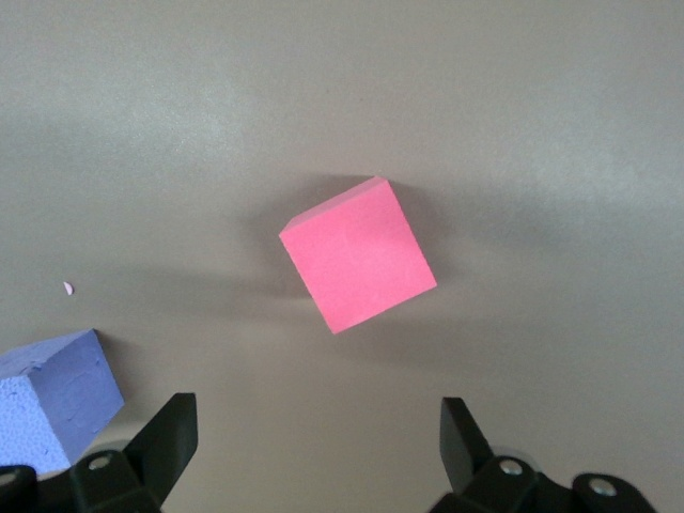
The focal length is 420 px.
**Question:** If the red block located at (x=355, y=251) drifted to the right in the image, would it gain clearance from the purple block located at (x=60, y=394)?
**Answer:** yes

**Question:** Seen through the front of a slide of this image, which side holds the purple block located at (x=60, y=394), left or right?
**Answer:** left

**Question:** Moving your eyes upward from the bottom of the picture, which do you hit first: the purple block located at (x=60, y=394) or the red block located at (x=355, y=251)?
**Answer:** the purple block

